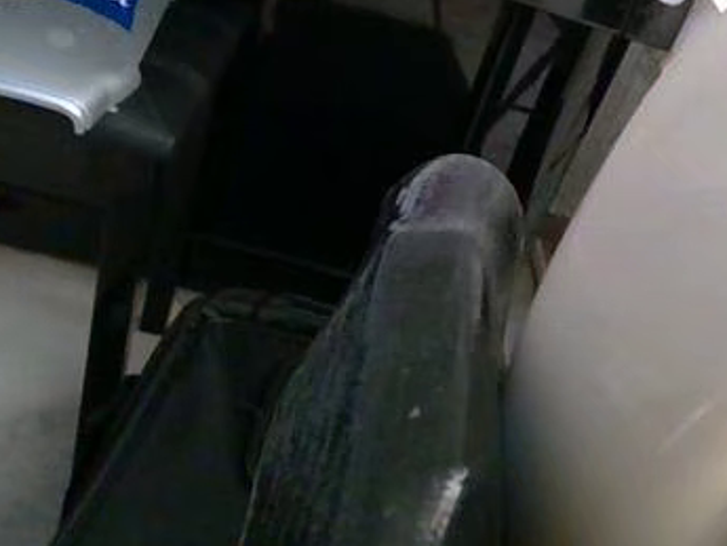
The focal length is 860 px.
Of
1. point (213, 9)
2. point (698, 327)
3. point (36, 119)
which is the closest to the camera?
point (698, 327)

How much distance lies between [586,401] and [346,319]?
0.019 m

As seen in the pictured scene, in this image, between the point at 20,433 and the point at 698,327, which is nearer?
the point at 698,327

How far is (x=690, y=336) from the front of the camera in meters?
0.059

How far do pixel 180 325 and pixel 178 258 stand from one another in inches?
8.44

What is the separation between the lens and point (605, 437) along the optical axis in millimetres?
62

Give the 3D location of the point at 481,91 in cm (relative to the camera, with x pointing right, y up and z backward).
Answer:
(12.8, 19.3, -88.4)

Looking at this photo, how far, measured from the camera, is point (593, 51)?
729mm

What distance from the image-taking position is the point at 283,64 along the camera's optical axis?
875 millimetres

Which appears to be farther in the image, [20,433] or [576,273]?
[20,433]

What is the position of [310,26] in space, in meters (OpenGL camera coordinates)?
(-0.052, 0.251, -0.850)

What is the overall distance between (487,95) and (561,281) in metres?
0.848

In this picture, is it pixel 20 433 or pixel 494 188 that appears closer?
pixel 494 188

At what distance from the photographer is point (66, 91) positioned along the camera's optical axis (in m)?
0.583

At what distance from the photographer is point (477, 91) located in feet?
2.903

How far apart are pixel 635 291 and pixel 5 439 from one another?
946 millimetres

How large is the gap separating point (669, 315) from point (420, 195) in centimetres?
2.7

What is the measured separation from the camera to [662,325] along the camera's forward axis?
0.198ft

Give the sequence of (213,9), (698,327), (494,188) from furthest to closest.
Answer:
(213,9) > (494,188) > (698,327)

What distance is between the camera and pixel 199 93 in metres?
0.673

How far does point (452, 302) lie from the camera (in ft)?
0.211

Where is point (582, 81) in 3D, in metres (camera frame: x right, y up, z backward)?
(0.205, 0.177, -0.758)

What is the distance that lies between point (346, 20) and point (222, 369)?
14.31 inches
